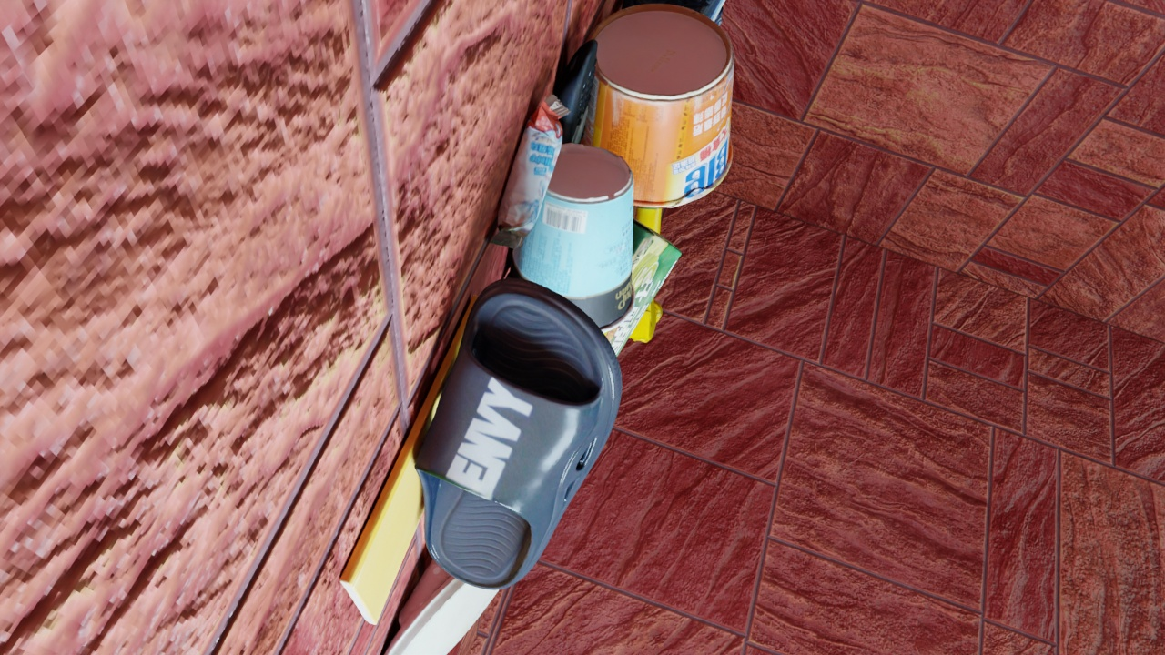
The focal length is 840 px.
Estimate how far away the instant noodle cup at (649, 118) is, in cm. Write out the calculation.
Edges: (662, 3), (662, 208)
Real span across the line of sight: about 17.6 cm
Span in pixels = 208 - 3 = 205 px
Depth = focal length * real span / span in pixels = 840 * 17.6 / 205 = 72.1 cm
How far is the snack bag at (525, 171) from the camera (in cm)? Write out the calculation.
Edges: (557, 97), (506, 247)
Real span across the line of sight: about 10.7 cm
Span in pixels = sqrt((557 - 506)^2 + (247 - 97)^2) = 158 px
Depth = focal length * real span / span in pixels = 840 * 10.7 / 158 = 56.9 cm
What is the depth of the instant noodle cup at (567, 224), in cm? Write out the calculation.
Edges: (596, 147), (597, 325)
Real span across the line of sight: about 13.9 cm
Span in pixels = sqrt((597 - 596)^2 + (325 - 147)^2) = 178 px
Depth = focal length * real span / span in pixels = 840 * 13.9 / 178 = 65.6 cm
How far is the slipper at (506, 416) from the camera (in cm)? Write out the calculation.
Edges: (567, 299), (461, 581)
Real span across the line of sight: about 19.5 cm
Span in pixels = sqrt((567 - 461)^2 + (581 - 299)^2) = 301 px
Depth = focal length * real span / span in pixels = 840 * 19.5 / 301 = 54.4 cm
